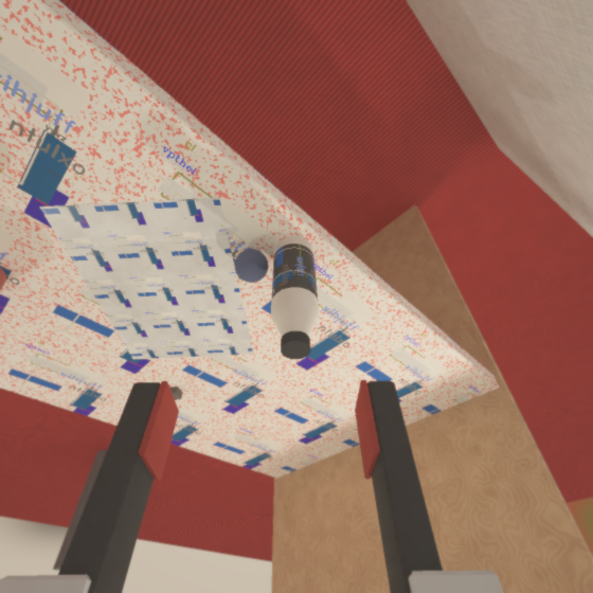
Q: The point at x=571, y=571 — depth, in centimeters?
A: Roughly 50.8 centimeters from the viewpoint.
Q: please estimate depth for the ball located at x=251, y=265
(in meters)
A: About 0.432 meters from the camera.
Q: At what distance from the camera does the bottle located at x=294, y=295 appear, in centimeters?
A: Close to 37.2 centimeters.
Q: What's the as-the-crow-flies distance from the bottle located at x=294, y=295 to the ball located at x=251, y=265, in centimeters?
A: 8.8 centimeters or so.
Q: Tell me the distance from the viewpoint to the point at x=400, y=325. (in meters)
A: 0.571 meters, roughly.
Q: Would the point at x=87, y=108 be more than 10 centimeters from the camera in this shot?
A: Yes.
